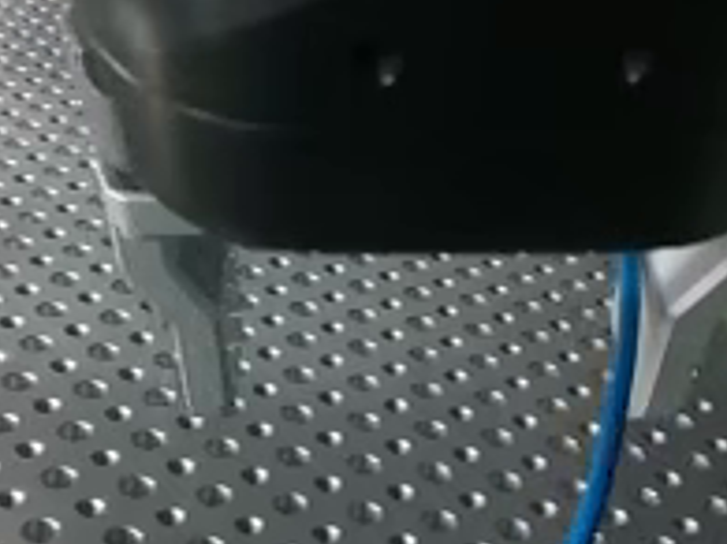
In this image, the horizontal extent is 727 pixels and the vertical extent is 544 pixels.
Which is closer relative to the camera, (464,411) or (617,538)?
(617,538)

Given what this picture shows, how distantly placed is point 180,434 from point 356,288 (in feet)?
0.357

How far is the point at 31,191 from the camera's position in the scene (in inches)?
16.65

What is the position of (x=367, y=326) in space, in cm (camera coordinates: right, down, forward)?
(0.1, 1.8, 37.6)

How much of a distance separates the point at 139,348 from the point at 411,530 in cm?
10.7

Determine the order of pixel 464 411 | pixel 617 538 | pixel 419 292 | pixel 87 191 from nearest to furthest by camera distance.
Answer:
pixel 617 538 → pixel 464 411 → pixel 419 292 → pixel 87 191

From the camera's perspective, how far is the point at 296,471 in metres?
0.304

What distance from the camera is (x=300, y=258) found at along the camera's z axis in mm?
408

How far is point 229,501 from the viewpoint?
28.9 centimetres

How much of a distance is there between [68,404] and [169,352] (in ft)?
0.133

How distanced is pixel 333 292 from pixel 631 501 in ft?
0.421

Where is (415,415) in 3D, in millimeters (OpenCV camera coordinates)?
(16, 43, 335)

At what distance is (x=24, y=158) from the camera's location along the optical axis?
1.468 ft

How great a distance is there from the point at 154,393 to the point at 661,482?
0.150 m

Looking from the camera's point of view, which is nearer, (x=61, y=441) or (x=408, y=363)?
(x=61, y=441)

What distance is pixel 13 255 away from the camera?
0.381 m

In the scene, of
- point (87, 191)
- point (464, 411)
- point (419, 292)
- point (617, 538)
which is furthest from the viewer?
point (87, 191)

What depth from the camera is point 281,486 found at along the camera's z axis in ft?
0.975

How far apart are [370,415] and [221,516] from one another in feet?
0.213

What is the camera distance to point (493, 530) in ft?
0.968

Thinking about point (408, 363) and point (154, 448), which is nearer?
point (154, 448)

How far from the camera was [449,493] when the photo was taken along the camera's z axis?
0.306 m

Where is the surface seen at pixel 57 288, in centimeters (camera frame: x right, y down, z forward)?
(-10.0, 0.6, 36.8)
